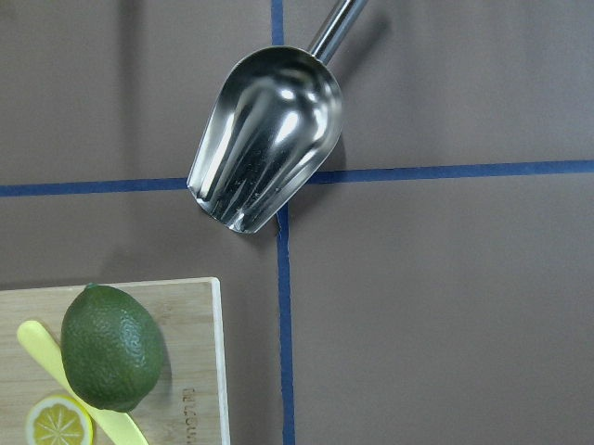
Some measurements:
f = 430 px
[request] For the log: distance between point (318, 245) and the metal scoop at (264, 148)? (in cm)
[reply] Close to 9.0 cm.
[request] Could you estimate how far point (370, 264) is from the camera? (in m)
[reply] 0.353 m from the camera.
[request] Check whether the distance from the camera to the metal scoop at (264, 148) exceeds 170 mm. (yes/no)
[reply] Yes
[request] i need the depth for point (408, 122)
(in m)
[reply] It's roughly 0.355 m from the lens.
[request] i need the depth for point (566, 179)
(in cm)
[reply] Maybe 34.5 cm.
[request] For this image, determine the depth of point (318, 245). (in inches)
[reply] 14.0 in.
